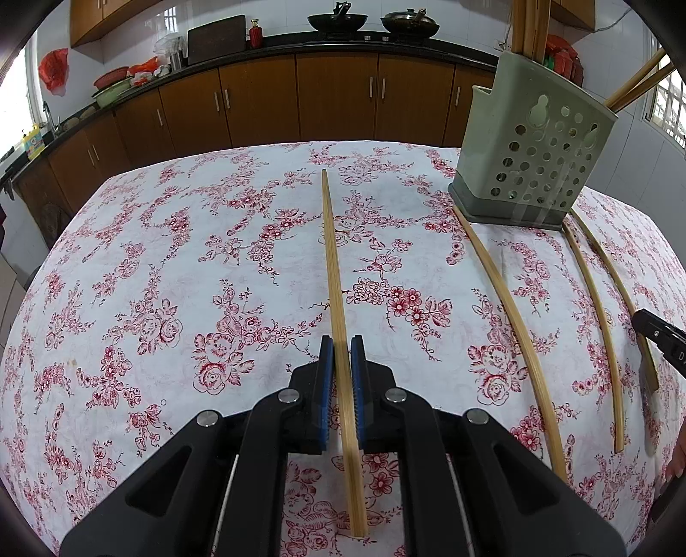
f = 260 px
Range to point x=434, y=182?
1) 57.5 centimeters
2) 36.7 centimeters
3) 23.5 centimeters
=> 3
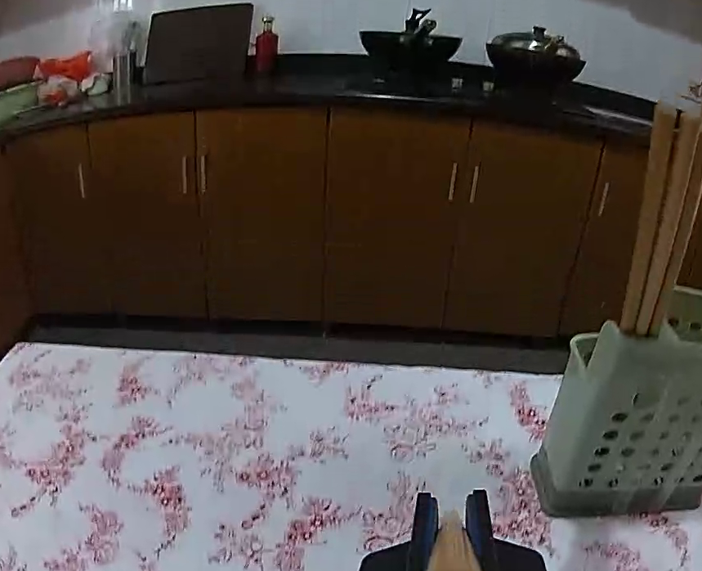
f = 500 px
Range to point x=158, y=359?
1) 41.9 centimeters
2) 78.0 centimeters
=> 1
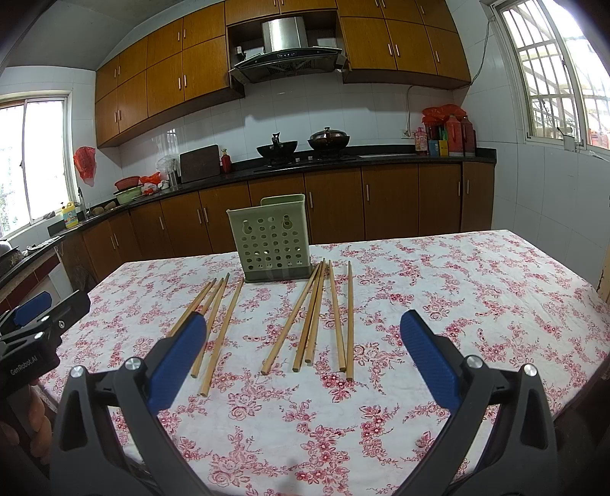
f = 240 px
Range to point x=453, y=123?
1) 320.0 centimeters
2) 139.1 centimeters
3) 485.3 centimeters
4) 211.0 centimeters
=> 2
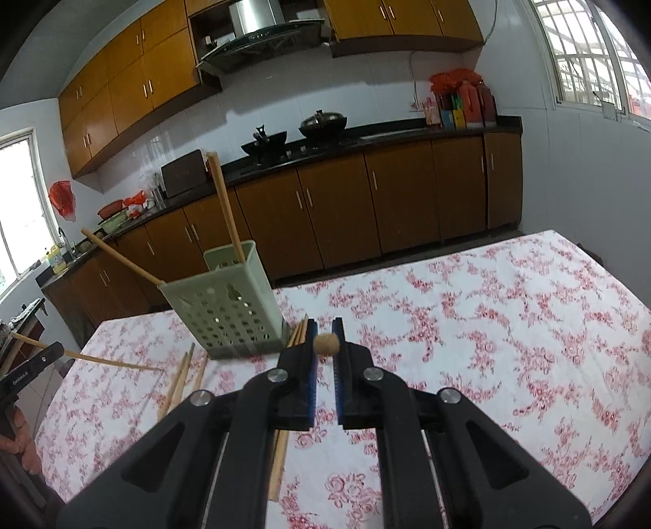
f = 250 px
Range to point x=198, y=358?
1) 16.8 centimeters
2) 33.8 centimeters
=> 2
